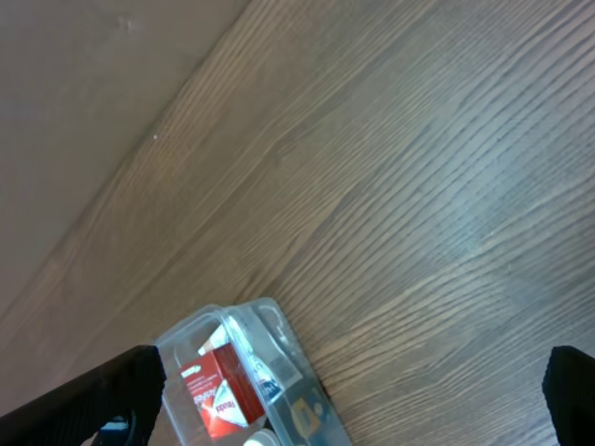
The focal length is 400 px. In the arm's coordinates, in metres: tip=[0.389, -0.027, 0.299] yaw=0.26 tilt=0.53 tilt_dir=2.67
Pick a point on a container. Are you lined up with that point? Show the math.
Container: pixel (248, 326)
Spot straight below the gripper: (482, 235)
Error right in the image ~ -0.245 m
Error up in the image ~ -0.113 m
Image right, in the arm's axes = (cos(yaw), sin(yaw)) = (cos(0.26), sin(0.26)) = (0.966, 0.257)
Image up, in the arm's axes = (-sin(yaw), cos(yaw)) = (-0.257, 0.966)
Move = error right * image right + error up * image up = -0.245 * (0.966, 0.257) + (-0.113) * (-0.257, 0.966) = (-0.208, -0.172) m
Target = tip + move = (0.389, -0.027) + (-0.208, -0.172) = (0.181, -0.199) m
Length of the move = sqrt((-0.208)**2 + (-0.172)**2) = 0.270 m
Lined up (within 0.02 m)? 0.270 >= 0.02, so no
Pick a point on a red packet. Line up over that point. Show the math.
Red packet: pixel (216, 378)
Spot straight below the gripper: (482, 235)
Error right in the image ~ -0.259 m
Error up in the image ~ -0.161 m
Image right, in the arm's axes = (cos(yaw), sin(yaw)) = (cos(0.26), sin(0.26)) = (0.966, 0.257)
Image up, in the arm's axes = (-sin(yaw), cos(yaw)) = (-0.257, 0.966)
Move = error right * image right + error up * image up = -0.259 * (0.966, 0.257) + (-0.161) * (-0.257, 0.966) = (-0.209, -0.222) m
Target = tip + move = (0.389, -0.027) + (-0.209, -0.222) = (0.180, -0.249) m
Length of the move = sqrt((-0.209)**2 + (-0.222)**2) = 0.305 m
Lined up before moving (within 0.02 m)? 0.305 >= 0.02, so no
